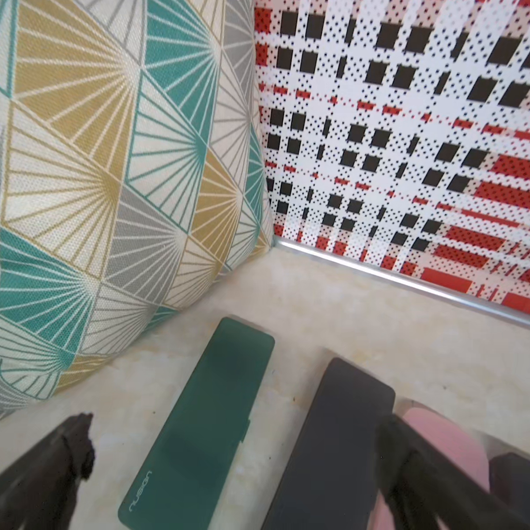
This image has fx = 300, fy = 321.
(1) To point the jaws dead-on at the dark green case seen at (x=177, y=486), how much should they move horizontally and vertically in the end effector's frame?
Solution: 43 mm to the left, 173 mm down
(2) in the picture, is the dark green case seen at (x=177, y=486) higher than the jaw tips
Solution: no
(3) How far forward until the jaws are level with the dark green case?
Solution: about 76 mm
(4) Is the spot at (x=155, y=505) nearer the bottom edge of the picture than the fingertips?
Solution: yes
